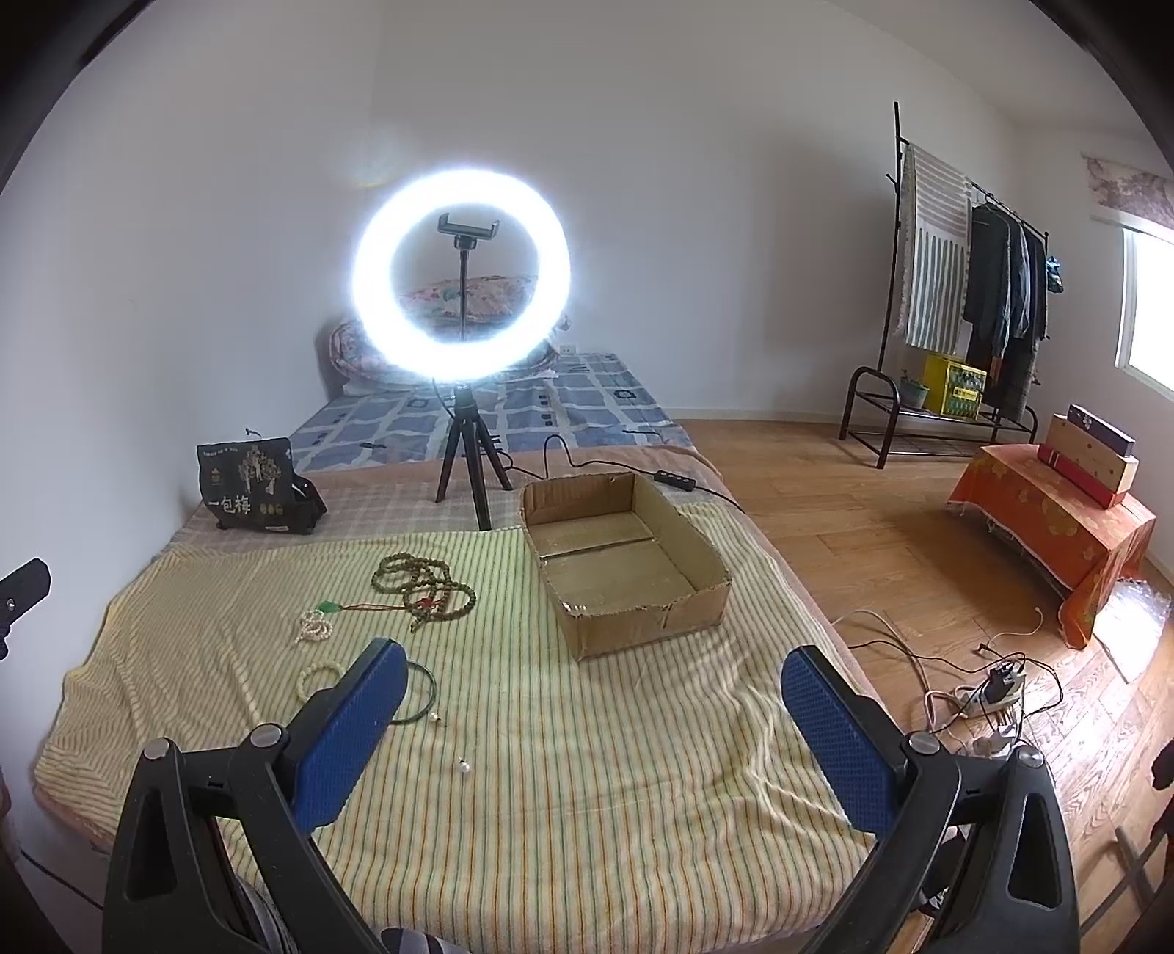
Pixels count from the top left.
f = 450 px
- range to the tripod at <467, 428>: 590 millimetres
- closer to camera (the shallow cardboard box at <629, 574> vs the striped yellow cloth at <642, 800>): The striped yellow cloth
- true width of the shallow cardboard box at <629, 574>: 188 millimetres
